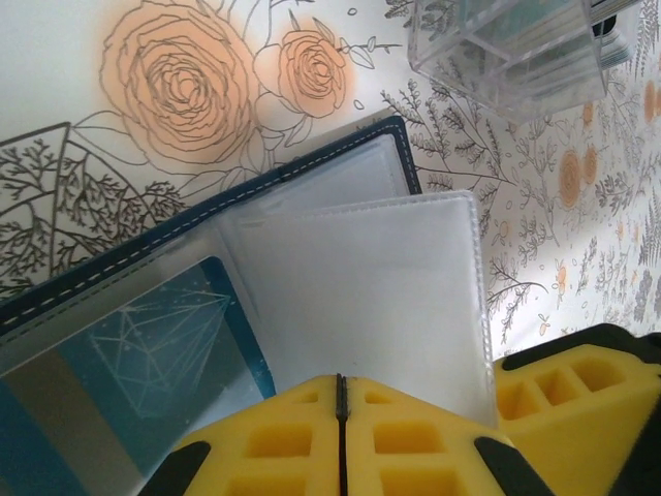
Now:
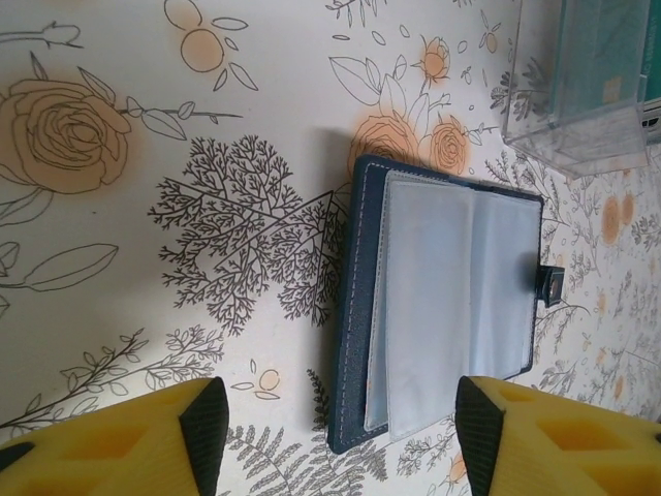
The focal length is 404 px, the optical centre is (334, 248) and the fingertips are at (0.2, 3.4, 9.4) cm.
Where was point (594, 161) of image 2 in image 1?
[539, 97]
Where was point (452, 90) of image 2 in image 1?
out of view
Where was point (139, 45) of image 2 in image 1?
out of view
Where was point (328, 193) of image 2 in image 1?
[63, 127]
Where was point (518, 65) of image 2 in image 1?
out of view
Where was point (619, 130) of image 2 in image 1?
[561, 43]
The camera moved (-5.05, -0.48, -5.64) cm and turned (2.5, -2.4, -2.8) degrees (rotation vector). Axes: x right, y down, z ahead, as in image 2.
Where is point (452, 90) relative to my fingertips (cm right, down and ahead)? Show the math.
In image 1: out of view, so can't triangulate
Depth ≈ 18.2 cm
Right of the camera = (x - centre x) * depth / focal length = (452 - 334) * 18.2 / 404 = 5.3 cm
Down from the camera = (y - centre y) * depth / focal length = (90 - 248) * 18.2 / 404 = -7.1 cm
From the fingertips = (right, down, depth) - fingertips = (5.3, -7.1, 18.2) - (0.2, 3.4, 9.4) = (5.1, -10.5, 8.8) cm
Between the fingers? no
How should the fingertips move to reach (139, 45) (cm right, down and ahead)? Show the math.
In image 1: out of view, so can't triangulate
Depth ≈ 10.2 cm
Right of the camera = (x - centre x) * depth / focal length = (139 - 334) * 10.2 / 404 = -4.9 cm
Down from the camera = (y - centre y) * depth / focal length = (45 - 248) * 10.2 / 404 = -5.1 cm
From the fingertips = (right, down, depth) - fingertips = (-4.9, -5.1, 10.2) - (0.2, 3.4, 9.4) = (-5.1, -8.5, 0.8) cm
Between the fingers? no
